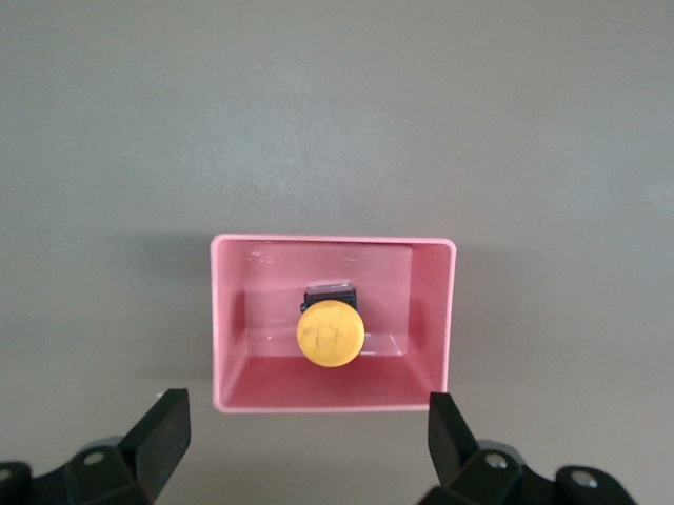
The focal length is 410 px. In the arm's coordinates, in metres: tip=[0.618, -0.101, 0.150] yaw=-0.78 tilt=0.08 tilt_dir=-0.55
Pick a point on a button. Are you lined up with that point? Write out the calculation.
Button: at (330, 334)
Spot straight below the gripper: (309, 347)
Gap right in the picture ≈ 0.012 m
Gap up in the picture ≈ 0.008 m
Picture right, in the arm's axes = (cos(yaw), sin(yaw)) = (cos(-0.78), sin(-0.78)) = (0.711, -0.703)
Picture up, in the arm's axes = (-sin(yaw), cos(yaw)) = (0.703, 0.711)
Move = gap right · picture right + gap up · picture up = 0.012 · (0.711, -0.703) + 0.008 · (0.703, 0.711) = (0.014, -0.003) m
New position = tip + move = (0.618, -0.101) + (0.014, -0.003) = (0.632, -0.104) m
Distance to move = √(0.014² + (-0.003)²) = 0.014 m
Lined up (within 0.02 m)? 0.014 < 0.02, so yes
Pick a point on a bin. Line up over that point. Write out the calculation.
Bin: at (332, 399)
Spot straight below the gripper: (309, 347)
Gap right in the picture ≈ 0.014 m
Gap up in the picture ≈ -0.044 m
Picture right, in the arm's axes = (cos(yaw), sin(yaw)) = (cos(-0.78), sin(-0.78)) = (0.711, -0.703)
Picture up, in the arm's axes = (-sin(yaw), cos(yaw)) = (0.703, 0.711)
Move = gap right · picture right + gap up · picture up = 0.014 · (0.711, -0.703) + (-0.044) · (0.703, 0.711) = (-0.021, -0.041) m
New position = tip + move = (0.618, -0.101) + (-0.021, -0.041) = (0.597, -0.142) m
Distance to move = √((-0.021)² + (-0.041)²) = 0.046 m
Lined up before the move (within 0.02 m)? 0.046 ≥ 0.02, so no
